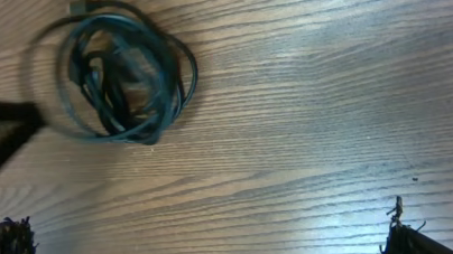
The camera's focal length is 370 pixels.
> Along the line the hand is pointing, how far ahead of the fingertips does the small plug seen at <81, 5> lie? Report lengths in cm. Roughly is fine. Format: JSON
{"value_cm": 28}
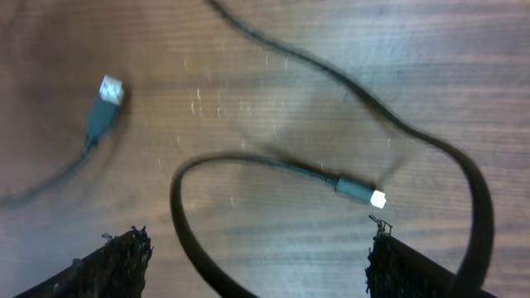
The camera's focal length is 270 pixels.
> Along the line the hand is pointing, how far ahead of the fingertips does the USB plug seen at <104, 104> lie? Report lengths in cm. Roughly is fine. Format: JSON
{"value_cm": 12}
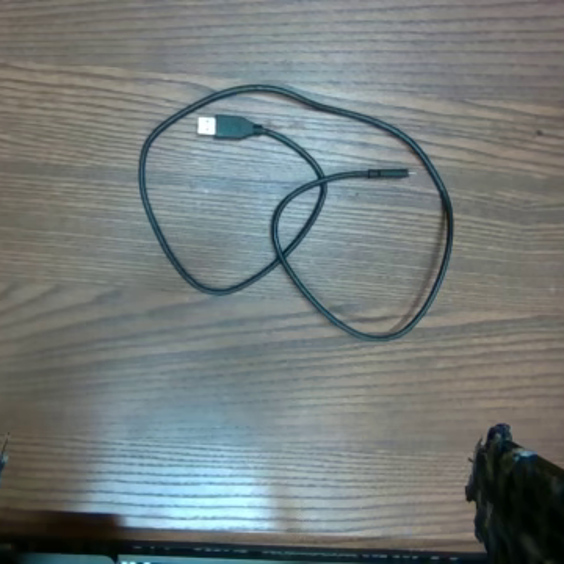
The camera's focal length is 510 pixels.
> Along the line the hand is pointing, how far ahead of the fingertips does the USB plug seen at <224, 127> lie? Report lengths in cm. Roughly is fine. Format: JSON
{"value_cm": 31}
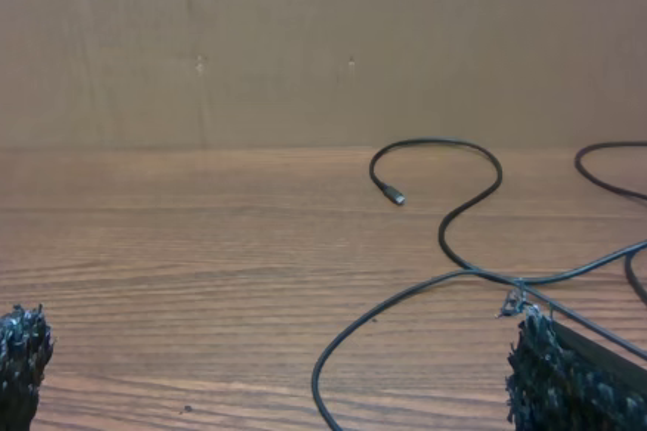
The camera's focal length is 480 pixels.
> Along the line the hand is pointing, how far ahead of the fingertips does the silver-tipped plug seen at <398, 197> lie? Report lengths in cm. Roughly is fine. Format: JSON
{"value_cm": 37}
